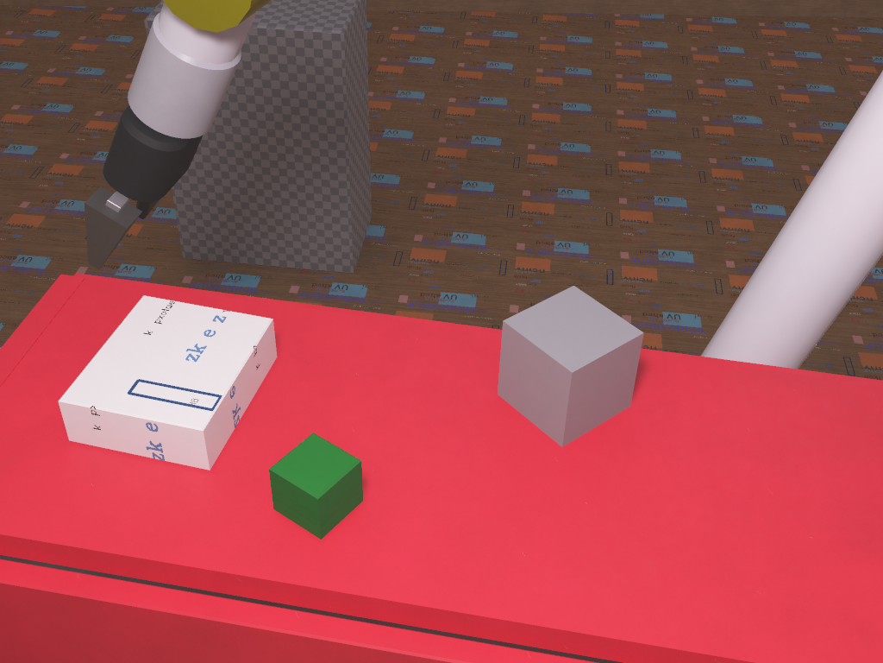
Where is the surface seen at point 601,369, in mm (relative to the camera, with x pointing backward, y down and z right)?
(-486, 18, 75)

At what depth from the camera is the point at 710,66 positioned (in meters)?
3.408

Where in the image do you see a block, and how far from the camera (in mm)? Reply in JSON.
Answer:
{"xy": [568, 364], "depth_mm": 475}

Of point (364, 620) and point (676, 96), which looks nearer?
point (364, 620)

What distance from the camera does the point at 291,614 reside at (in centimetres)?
44.3

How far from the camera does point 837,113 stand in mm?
3166

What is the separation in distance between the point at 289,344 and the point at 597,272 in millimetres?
1992

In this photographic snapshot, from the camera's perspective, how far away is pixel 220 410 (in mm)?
482

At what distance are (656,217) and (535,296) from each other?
19.01 inches

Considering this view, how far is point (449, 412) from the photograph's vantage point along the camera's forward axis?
1.699ft

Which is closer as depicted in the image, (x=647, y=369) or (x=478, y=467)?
(x=478, y=467)

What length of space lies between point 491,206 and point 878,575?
2.306m

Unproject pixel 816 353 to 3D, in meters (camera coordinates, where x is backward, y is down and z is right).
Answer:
(-2.270, 0.048, 0.817)

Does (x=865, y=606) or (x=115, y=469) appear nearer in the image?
(x=865, y=606)

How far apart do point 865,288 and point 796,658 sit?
2235 millimetres

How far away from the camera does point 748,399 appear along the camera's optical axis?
0.530 metres

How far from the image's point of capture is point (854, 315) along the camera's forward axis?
7.805ft

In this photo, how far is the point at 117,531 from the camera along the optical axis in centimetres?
45.4
